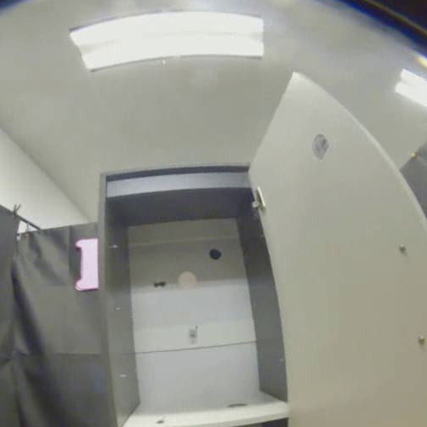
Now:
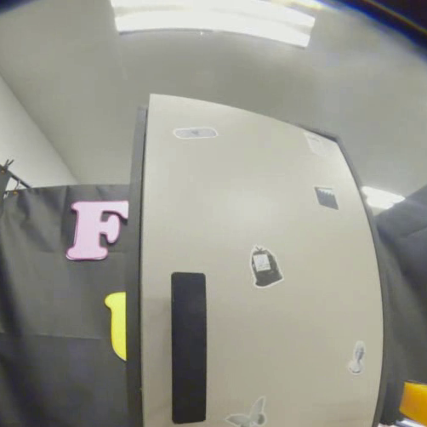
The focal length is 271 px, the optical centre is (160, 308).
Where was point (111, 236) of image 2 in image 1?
hidden
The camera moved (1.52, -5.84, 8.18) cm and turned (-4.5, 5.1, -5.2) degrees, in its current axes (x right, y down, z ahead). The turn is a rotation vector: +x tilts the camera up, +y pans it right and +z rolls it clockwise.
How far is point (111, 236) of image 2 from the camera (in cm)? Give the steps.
Match in image 1: hidden, so can't triangulate
Depth ≈ 126.6 cm
